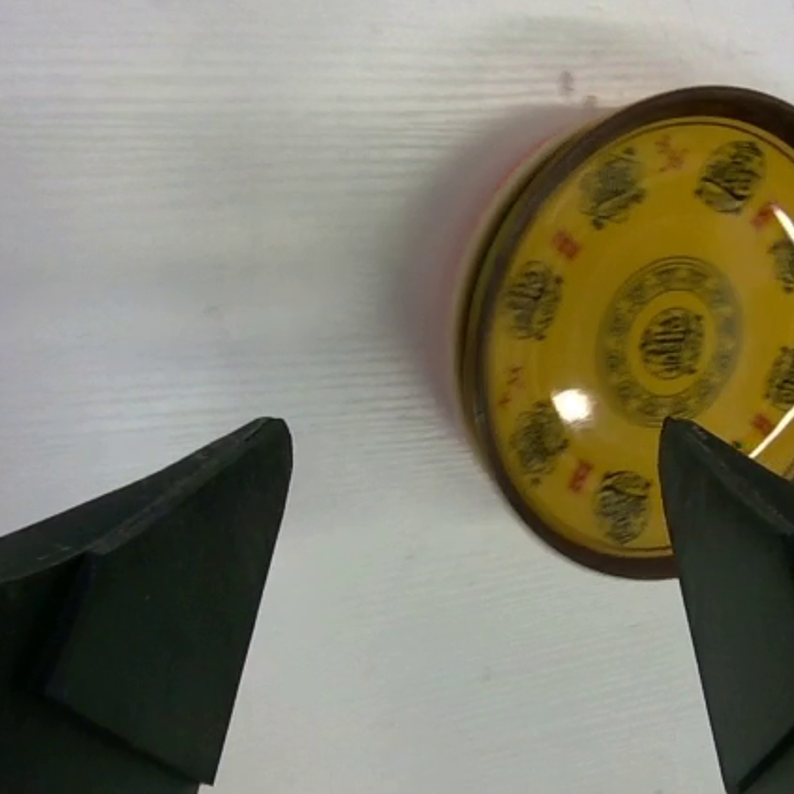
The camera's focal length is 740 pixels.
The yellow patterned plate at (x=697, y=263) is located 10.8 centimeters from the end effector's fingertips.
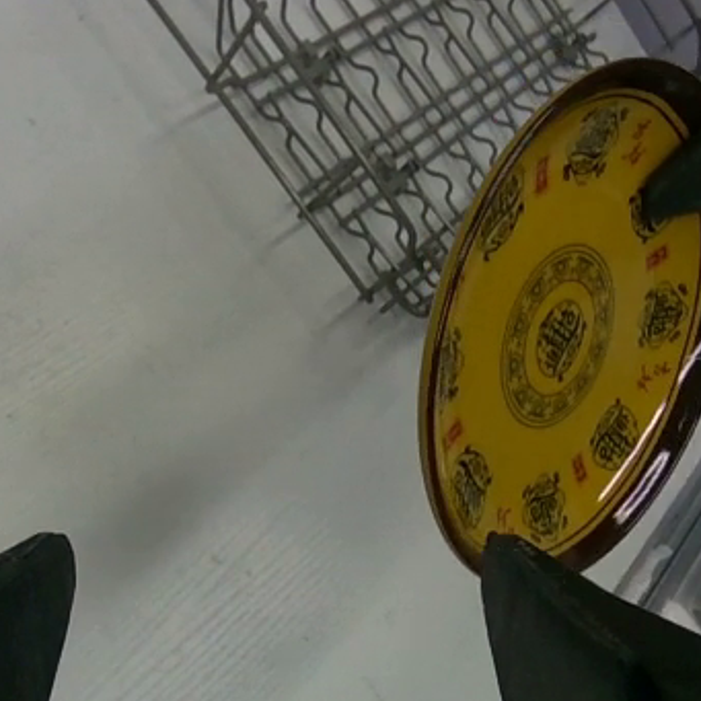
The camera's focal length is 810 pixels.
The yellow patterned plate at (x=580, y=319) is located 14.1 centimeters from the end effector's fingertips.
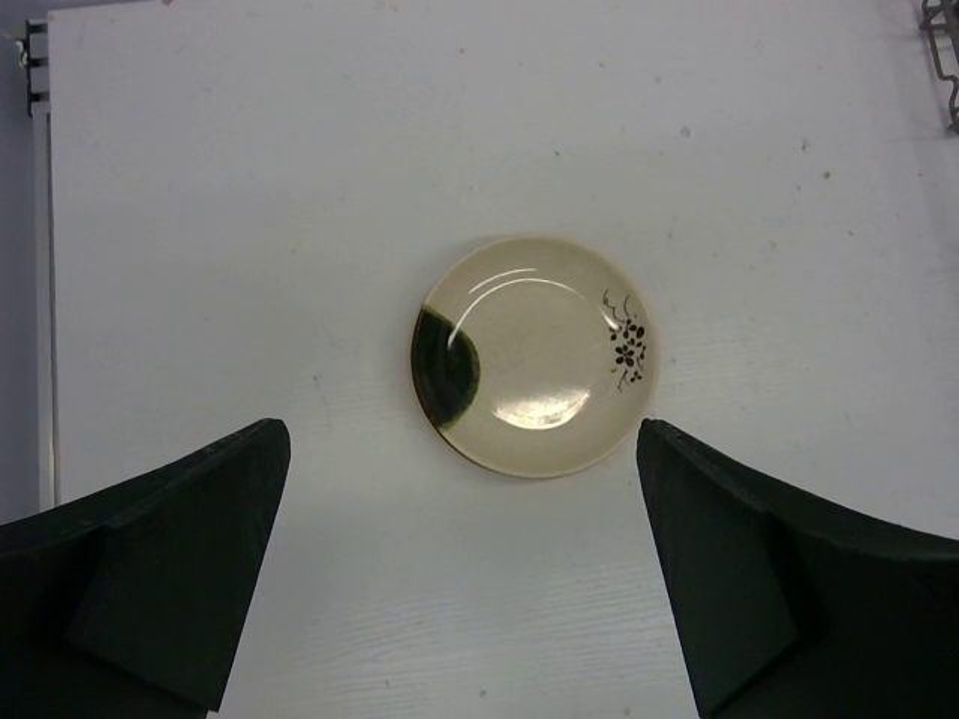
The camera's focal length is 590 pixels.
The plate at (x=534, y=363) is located 23.6 centimeters from the end effector's fingertips.
